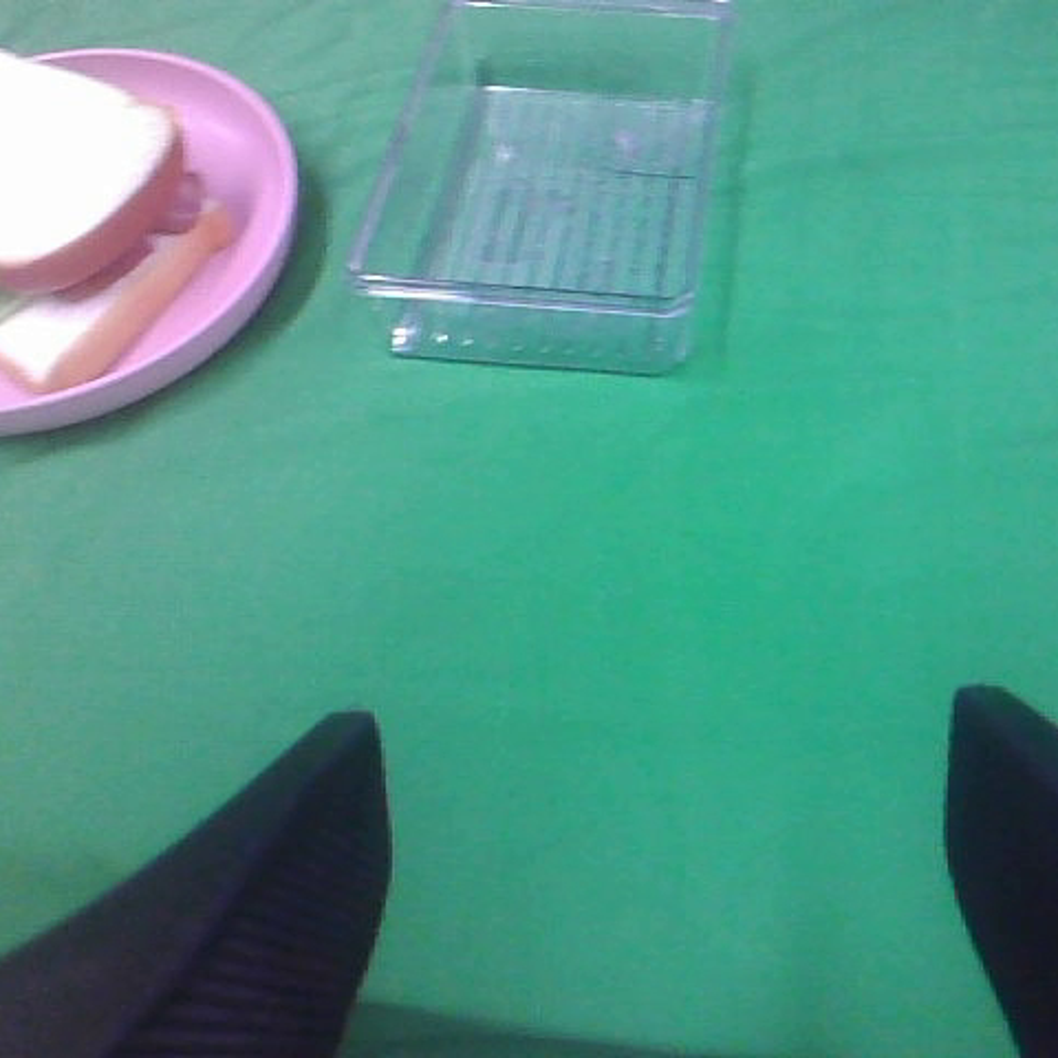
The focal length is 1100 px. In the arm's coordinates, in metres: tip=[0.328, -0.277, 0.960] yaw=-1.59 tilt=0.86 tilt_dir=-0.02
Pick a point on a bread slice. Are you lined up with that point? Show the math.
Bread slice: pixel (65, 166)
Spot straight below the gripper: (630, 969)
Gap right in the picture ≈ -0.220 m
Gap up in the picture ≈ 0.288 m
Picture right, in the arm's axes = (cos(yaw), sin(yaw)) = (cos(-1.59), sin(-1.59)) = (-0.019, -1.000)
Picture up, in the arm's axes = (-sin(yaw), cos(yaw)) = (1.000, -0.019)
Move = gap right × picture right + gap up × picture up = -0.220 × (-0.019, -1.000) + 0.288 × (1.000, -0.019) = (0.292, 0.215) m
Target = tip + move = (0.328, -0.277) + (0.292, 0.215) = (0.620, -0.062) m
Length of the move = √(0.292² + 0.215²) = 0.363 m
Lined up (within 0.02 m)? 0.363 ≥ 0.02, so no
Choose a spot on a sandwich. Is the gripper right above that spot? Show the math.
Sandwich: pixel (80, 221)
Spot straight below the gripper: (630, 969)
Gap right in the picture ≈ -0.206 m
Gap up in the picture ≈ 0.257 m
Picture right, in the arm's axes = (cos(yaw), sin(yaw)) = (cos(-1.59), sin(-1.59)) = (-0.019, -1.000)
Picture up, in the arm's axes = (-sin(yaw), cos(yaw)) = (1.000, -0.019)
Move = gap right × picture right + gap up × picture up = -0.206 × (-0.019, -1.000) + 0.257 × (1.000, -0.019) = (0.261, 0.201) m
Target = tip + move = (0.328, -0.277) + (0.261, 0.201) = (0.589, -0.076) m
Length of the move = √(0.261² + 0.201²) = 0.329 m
Lined up (within 0.02 m)? 0.329 ≥ 0.02, so no
